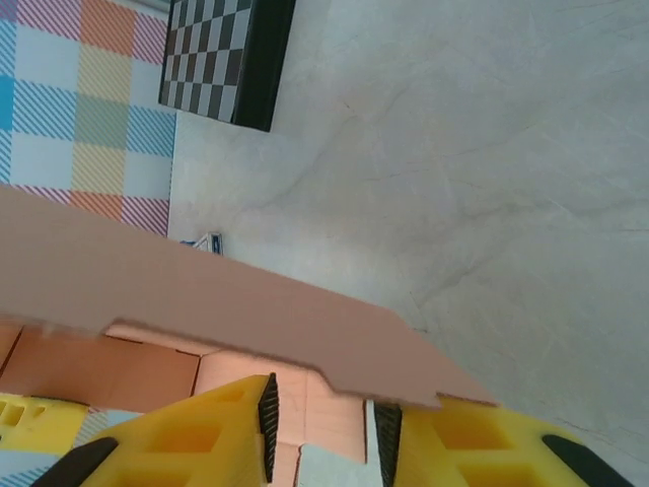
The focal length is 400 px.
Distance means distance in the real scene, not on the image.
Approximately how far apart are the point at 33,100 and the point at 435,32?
0.698m

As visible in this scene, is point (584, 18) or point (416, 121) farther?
point (416, 121)

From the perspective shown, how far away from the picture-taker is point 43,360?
0.209 meters

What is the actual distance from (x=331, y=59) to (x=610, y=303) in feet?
0.979

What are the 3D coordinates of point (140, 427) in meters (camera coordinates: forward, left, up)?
(0.066, 0.030, -0.031)

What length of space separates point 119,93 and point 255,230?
485mm

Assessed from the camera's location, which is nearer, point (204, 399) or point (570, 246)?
point (204, 399)

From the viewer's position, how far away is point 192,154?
668mm

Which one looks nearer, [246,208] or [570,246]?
[570,246]

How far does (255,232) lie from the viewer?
475 millimetres

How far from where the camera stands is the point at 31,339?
0.212m

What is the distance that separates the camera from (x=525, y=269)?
217 mm

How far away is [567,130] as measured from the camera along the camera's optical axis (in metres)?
0.203

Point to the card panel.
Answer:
(204, 294)

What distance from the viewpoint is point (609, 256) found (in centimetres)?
18.6

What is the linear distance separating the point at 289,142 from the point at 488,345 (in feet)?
0.929

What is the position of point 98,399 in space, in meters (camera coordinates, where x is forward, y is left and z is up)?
(0.215, 0.120, -0.084)

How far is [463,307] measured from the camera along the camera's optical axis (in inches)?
9.73
